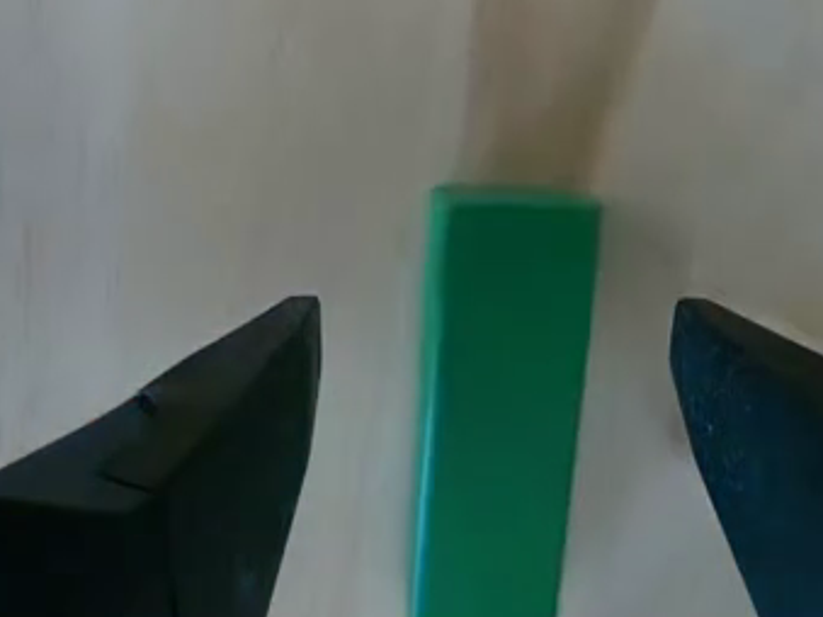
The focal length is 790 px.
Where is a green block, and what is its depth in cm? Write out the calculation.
Position in the image: (513, 234)
Opposite edges: (421, 406), (576, 417)
Apparent span = sqrt((576 - 421)^2 + (417 - 406)^2) = 155 px
Actual span ≈ 2.4 cm
Distance = focal length * actual span / apparent span = 790 * 2.4 / 155 = 12.2 cm
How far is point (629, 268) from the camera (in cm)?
13.1
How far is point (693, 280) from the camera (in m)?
0.13
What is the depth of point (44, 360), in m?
0.12
